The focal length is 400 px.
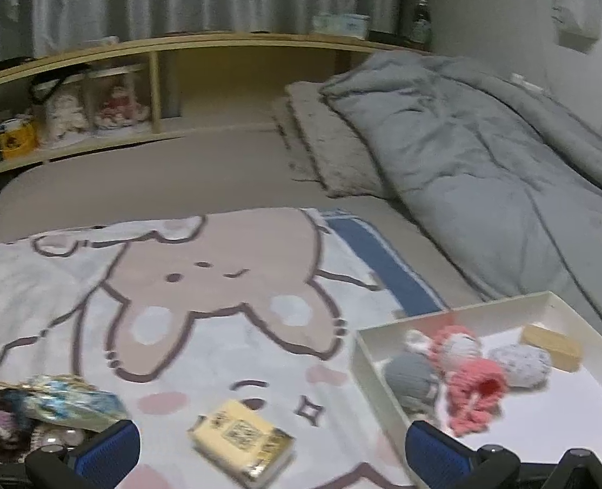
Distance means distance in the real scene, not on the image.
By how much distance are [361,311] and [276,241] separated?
188 mm

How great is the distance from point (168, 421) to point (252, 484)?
0.104m

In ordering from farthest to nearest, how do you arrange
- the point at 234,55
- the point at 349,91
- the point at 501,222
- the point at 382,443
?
the point at 234,55 > the point at 349,91 > the point at 501,222 > the point at 382,443

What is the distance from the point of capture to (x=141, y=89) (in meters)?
1.053

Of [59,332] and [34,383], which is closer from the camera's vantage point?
[34,383]

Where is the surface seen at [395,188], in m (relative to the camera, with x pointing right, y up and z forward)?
(0.187, 0.116, 0.789)

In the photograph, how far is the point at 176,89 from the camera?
1274 mm

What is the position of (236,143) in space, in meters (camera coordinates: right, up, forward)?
(-0.167, 0.277, 1.062)

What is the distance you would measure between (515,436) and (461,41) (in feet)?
4.550

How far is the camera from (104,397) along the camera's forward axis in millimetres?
274

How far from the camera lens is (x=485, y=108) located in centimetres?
81.2

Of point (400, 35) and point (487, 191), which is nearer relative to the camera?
point (487, 191)

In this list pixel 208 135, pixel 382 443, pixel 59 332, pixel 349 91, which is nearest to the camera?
pixel 382 443

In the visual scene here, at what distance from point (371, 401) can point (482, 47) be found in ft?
4.317

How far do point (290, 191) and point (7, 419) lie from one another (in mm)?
697

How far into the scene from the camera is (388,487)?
0.922 feet

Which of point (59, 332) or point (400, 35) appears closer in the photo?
point (59, 332)

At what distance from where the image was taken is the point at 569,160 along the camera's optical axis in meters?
0.713

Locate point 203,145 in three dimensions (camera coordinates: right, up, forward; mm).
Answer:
(-253, 273, 1042)

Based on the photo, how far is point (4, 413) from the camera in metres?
0.248

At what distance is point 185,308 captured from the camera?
1.536 ft

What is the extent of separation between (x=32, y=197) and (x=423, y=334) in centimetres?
84.6

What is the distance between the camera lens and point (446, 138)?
76.9 cm
